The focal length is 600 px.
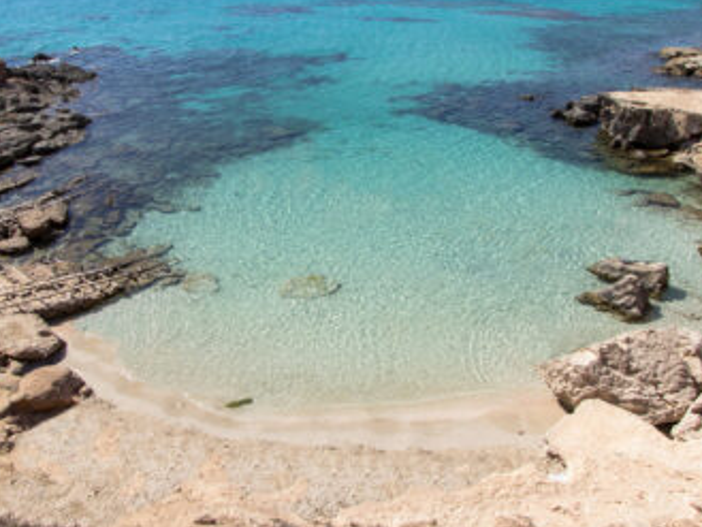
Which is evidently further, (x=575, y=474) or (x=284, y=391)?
(x=284, y=391)

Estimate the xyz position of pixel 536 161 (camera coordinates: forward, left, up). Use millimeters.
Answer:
(25420, -7663, 4315)

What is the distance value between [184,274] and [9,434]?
6641mm

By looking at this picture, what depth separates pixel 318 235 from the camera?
1923 cm

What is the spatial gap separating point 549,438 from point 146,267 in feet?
38.9

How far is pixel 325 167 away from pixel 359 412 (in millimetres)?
14057

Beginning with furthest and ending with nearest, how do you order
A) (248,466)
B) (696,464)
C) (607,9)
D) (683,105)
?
1. (607,9)
2. (683,105)
3. (248,466)
4. (696,464)

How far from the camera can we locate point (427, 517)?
29.6 ft

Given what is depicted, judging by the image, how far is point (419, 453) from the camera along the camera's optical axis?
1154 cm

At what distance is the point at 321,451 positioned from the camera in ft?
37.9

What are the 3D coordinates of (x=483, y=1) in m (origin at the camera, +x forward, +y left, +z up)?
(78.50, -17.22, 34.56)

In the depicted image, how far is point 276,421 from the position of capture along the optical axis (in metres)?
12.4

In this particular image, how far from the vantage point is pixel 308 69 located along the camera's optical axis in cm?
4177

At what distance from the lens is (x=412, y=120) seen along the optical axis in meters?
30.6

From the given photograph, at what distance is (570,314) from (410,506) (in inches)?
313

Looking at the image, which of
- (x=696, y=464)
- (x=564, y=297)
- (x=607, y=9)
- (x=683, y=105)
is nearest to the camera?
(x=696, y=464)

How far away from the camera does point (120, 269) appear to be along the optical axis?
17321 millimetres

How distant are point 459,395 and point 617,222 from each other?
1061cm

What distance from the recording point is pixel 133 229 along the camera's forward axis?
19.8m

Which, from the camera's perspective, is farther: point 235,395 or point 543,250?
point 543,250

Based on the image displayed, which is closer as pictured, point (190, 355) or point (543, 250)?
point (190, 355)

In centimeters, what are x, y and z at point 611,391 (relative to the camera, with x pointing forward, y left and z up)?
(1193, -490, -239)

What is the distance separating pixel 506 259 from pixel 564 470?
8482mm
